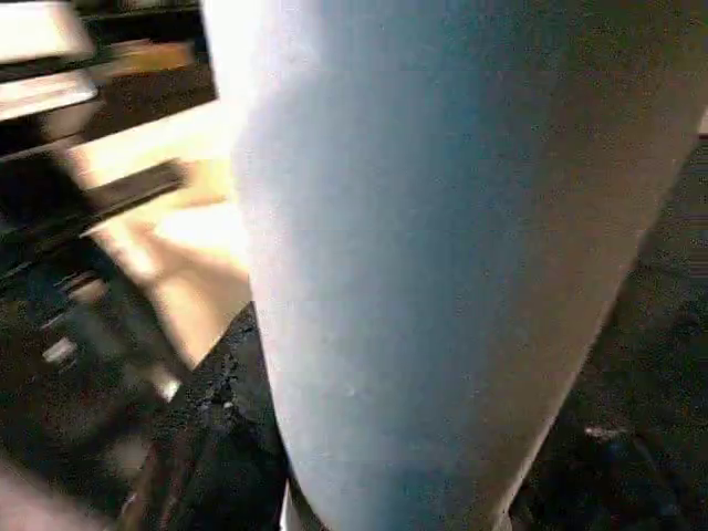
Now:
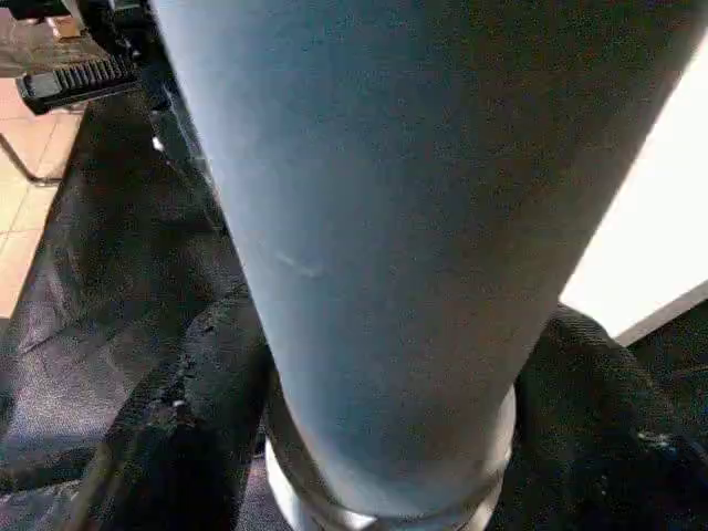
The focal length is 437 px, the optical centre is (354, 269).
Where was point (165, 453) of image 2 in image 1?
on the gripper
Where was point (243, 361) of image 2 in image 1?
on the gripper
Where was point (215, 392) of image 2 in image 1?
on the gripper
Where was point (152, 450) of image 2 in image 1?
on the gripper
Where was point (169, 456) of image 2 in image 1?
on the gripper
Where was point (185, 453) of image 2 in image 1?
on the gripper
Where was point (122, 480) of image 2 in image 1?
on the gripper
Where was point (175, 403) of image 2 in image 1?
on the gripper
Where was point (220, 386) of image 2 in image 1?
on the gripper
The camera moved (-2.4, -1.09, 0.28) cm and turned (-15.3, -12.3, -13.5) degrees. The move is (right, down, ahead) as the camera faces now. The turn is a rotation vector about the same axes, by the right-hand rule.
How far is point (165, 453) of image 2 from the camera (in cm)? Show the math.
Same point in image 1: it moves with the camera, so can't triangulate
Depth by eye ≈ 5.8 cm
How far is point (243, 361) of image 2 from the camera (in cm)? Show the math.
Same point in image 1: it moves with the camera, so can't triangulate
Depth by eye ≈ 7.6 cm
